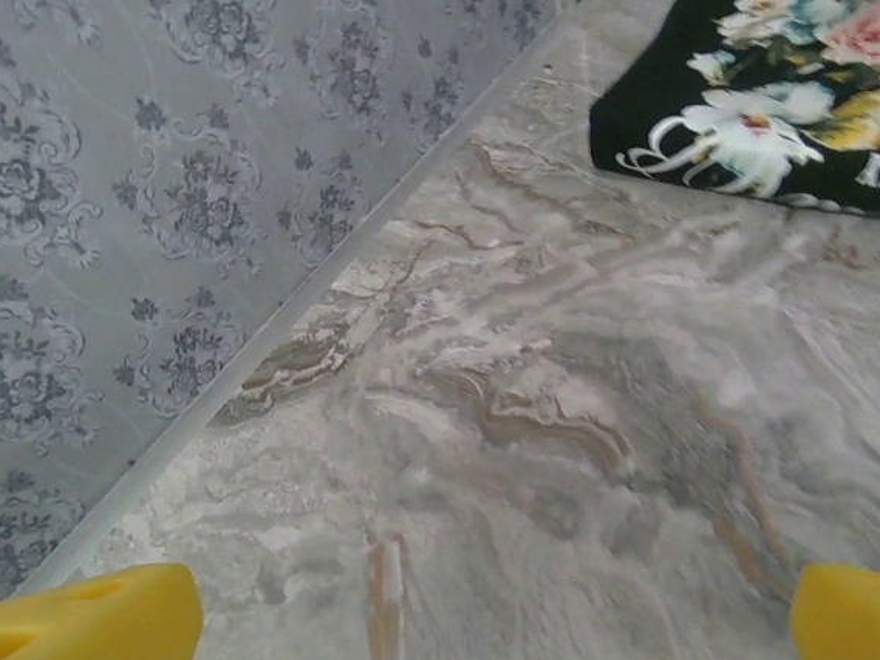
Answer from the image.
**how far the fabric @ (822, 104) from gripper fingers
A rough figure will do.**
24cm

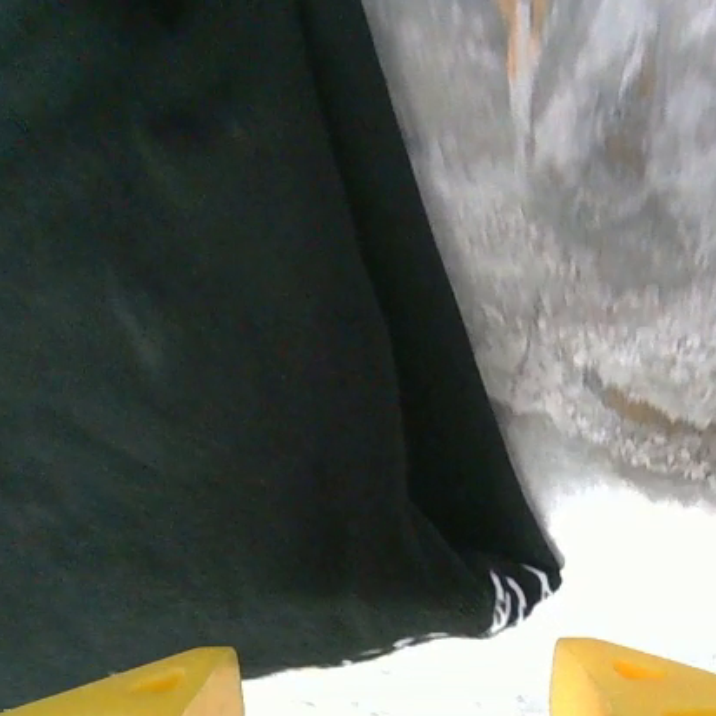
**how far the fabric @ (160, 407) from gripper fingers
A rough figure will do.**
6cm

